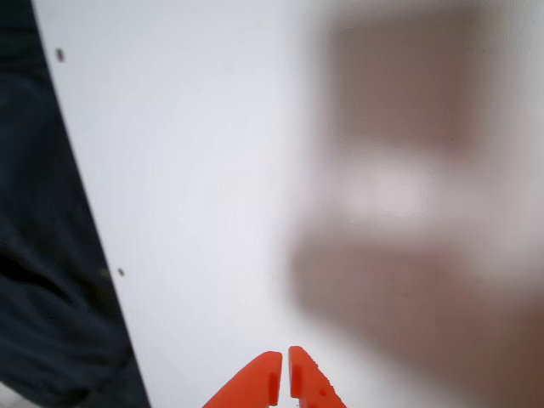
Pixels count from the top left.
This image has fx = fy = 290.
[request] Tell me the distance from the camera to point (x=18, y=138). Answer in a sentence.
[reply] The distance between the camera and point (x=18, y=138) comes out to 28.6 cm.
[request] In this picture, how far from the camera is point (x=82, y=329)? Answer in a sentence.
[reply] Point (x=82, y=329) appears at a camera distance of 43.2 cm.
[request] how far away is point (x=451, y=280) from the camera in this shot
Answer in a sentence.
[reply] The distance between the camera and point (x=451, y=280) comes out to 10.9 cm.
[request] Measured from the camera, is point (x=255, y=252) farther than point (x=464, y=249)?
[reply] yes
